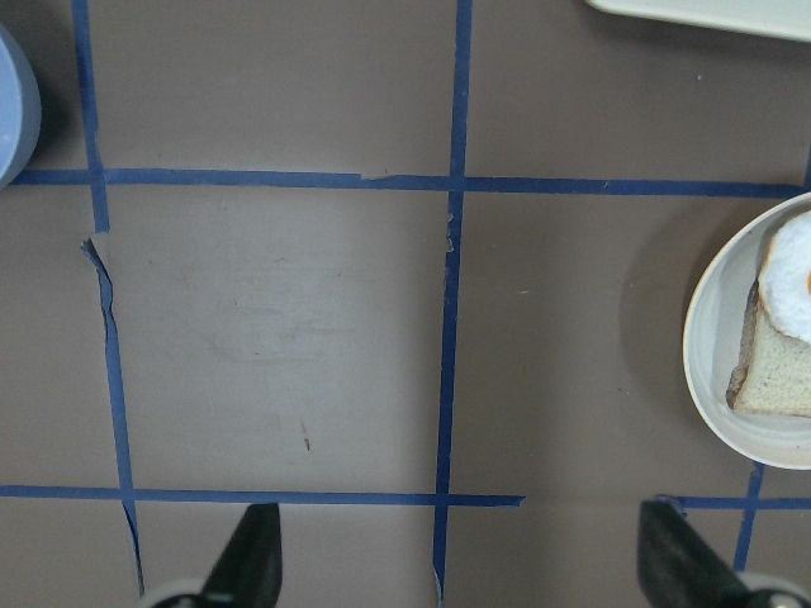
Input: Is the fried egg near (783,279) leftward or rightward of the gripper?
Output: right
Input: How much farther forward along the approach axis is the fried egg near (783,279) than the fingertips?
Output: 9.2 inches
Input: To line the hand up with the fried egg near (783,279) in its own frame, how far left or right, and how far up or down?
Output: right: 9.1 inches, then up: 1.9 inches
